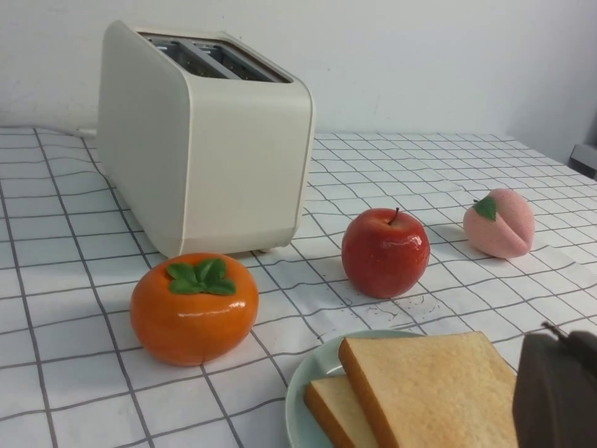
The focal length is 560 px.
Input: Pick the nearer of the surface at (572, 361) and the surface at (173, 343).
(A) the surface at (173, 343)
(B) the surface at (572, 361)
Output: B
Input: Given the surface at (370, 298) and the surface at (308, 51), return the one farther from the camera.
(A) the surface at (308, 51)
(B) the surface at (370, 298)
Output: A
Input: Would you say the surface at (79, 144) is behind the surface at (304, 376), depth-wise, from the camera's view?
(A) No
(B) Yes
Output: B
